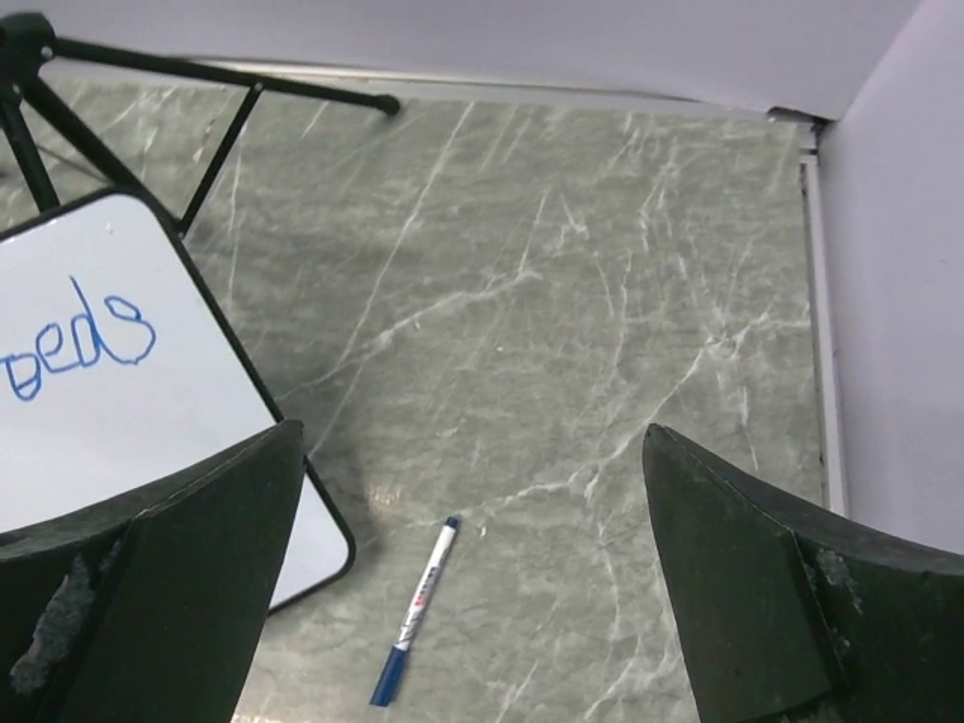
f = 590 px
Input: In this image, how far are the gripper's fingertips from the marker? (in centimetres) Answer in JSON.
Output: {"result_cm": 35.8}
Input: In this image, how far are the gripper's fingertips from the whiteboard at pixel (128,384)? (in centimetres) Answer in JSON.
Output: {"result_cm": 30.1}
